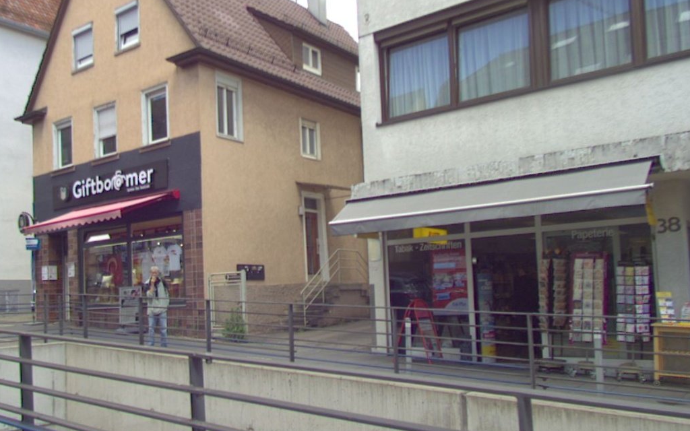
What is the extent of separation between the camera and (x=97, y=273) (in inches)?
734

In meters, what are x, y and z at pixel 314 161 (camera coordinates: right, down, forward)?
(-0.94, -1.54, 20.10)

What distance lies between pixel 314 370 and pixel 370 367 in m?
1.07

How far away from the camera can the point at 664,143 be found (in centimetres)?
1008

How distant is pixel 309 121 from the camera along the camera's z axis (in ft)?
66.1

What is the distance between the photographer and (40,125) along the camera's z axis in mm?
19637

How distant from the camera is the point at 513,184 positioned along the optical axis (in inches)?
423

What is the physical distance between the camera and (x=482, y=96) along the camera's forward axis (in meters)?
12.7

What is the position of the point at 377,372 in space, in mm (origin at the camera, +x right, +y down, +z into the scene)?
(484, 2413, 10762)

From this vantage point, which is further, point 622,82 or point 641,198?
point 622,82

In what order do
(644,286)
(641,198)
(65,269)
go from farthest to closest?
(65,269), (644,286), (641,198)

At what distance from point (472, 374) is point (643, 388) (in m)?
2.24

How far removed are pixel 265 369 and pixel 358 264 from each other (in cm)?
1073

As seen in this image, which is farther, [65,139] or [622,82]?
[65,139]

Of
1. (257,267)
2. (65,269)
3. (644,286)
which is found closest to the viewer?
(644,286)

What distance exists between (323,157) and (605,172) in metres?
11.3

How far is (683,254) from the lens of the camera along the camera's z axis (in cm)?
1070

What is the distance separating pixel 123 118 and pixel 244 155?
3464 millimetres

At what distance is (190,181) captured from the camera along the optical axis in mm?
15952

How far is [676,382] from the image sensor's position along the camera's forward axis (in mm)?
10474

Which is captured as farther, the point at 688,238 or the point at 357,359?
the point at 357,359

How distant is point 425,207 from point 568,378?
3.25 metres

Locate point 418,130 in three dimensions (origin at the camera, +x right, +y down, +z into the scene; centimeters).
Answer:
(131, -152, 1302)
